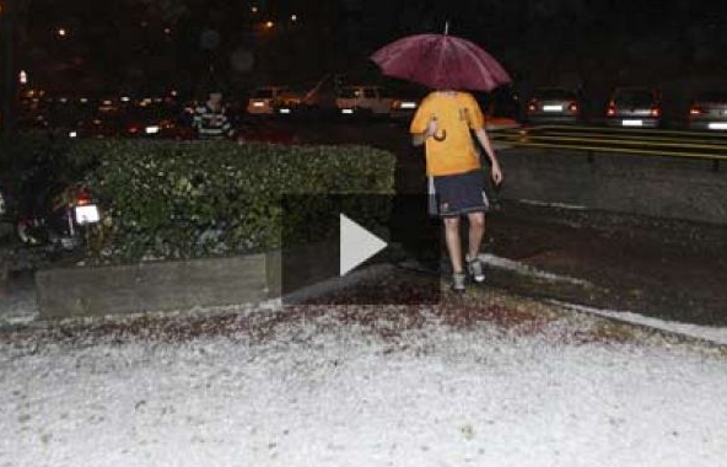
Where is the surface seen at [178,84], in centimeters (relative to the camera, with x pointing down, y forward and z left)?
(-952, 5481, 1179)

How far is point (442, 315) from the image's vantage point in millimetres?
6798

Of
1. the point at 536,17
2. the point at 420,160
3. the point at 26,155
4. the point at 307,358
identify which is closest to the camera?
the point at 307,358

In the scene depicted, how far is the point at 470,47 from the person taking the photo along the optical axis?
7265 mm

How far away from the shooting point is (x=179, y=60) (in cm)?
5552

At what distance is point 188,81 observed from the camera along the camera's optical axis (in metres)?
55.2

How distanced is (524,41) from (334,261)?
43.7 m

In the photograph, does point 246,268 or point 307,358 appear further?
point 246,268

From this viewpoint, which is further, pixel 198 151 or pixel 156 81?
pixel 156 81

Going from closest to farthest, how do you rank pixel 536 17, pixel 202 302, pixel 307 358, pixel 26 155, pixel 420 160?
pixel 307 358
pixel 202 302
pixel 26 155
pixel 420 160
pixel 536 17

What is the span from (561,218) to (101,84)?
4393cm

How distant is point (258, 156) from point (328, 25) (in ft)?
160

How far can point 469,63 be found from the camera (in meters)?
7.10

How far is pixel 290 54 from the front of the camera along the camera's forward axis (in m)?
58.4

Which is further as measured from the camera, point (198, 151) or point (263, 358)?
point (198, 151)

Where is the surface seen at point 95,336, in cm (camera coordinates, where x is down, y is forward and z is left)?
(79, 664, 207)

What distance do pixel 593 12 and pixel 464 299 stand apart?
43397 mm

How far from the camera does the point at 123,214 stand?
7512mm

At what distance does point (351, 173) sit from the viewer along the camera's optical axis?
8.15m

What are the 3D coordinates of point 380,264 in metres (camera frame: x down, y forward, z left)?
(0.30, 8.09, -0.16)

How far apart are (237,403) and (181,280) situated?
2.16m

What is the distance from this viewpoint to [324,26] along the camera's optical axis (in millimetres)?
55561

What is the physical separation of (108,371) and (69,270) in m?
1.55
